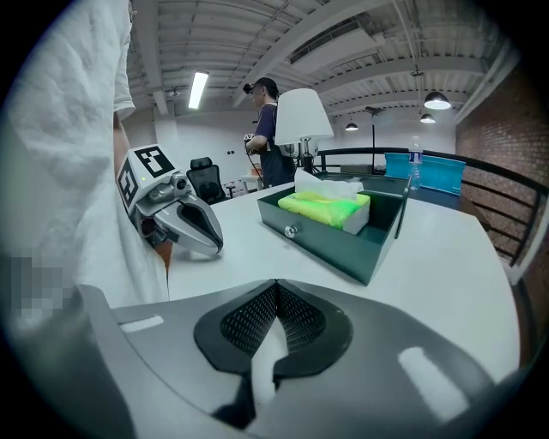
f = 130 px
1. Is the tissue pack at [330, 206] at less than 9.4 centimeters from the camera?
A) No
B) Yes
A)
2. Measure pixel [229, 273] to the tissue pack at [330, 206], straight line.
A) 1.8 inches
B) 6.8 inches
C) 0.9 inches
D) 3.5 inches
B)
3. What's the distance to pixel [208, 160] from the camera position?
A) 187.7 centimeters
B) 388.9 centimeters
A)
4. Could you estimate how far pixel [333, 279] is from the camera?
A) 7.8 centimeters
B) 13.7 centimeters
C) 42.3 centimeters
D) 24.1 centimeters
B)
